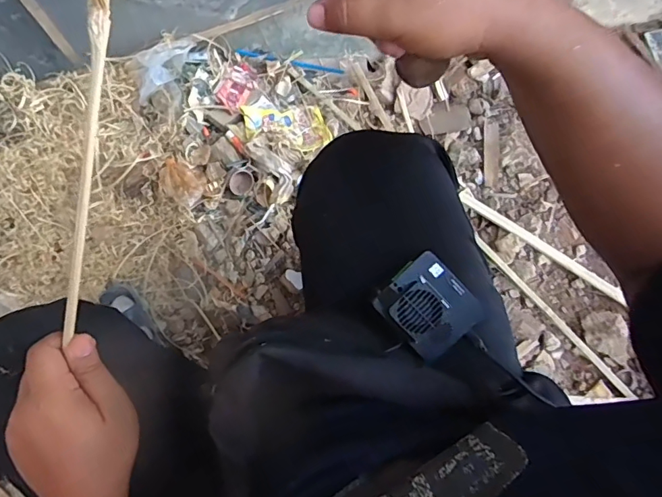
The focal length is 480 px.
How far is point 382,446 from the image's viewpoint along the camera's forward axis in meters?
0.36

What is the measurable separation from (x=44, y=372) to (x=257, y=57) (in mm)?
830

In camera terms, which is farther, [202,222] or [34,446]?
[202,222]

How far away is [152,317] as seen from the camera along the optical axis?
828mm

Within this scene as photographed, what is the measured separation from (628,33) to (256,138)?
2.893ft

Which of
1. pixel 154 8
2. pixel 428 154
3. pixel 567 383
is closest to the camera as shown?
pixel 428 154

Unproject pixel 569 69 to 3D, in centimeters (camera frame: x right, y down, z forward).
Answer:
(14.1, -10.6, 29.5)

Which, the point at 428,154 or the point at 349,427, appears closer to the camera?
the point at 349,427

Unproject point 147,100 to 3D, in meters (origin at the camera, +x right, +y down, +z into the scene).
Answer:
(-0.349, -0.281, 0.894)

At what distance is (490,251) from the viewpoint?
92.3cm

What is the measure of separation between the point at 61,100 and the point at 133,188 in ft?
0.76

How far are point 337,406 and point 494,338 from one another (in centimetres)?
19.1

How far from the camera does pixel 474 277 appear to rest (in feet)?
1.68

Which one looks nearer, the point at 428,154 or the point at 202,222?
the point at 428,154

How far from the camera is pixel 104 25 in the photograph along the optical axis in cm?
27.8

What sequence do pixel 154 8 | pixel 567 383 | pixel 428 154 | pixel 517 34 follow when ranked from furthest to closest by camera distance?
pixel 567 383 → pixel 154 8 → pixel 428 154 → pixel 517 34

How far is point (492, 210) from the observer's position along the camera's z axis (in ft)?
3.12

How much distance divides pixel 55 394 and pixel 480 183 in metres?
0.86

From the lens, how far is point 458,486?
0.29 m

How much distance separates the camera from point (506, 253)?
932 millimetres

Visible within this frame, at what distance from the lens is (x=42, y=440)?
0.32m

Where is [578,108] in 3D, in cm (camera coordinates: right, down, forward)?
(15.5, -8.8, 31.2)

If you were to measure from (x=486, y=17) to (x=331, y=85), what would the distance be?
0.79m
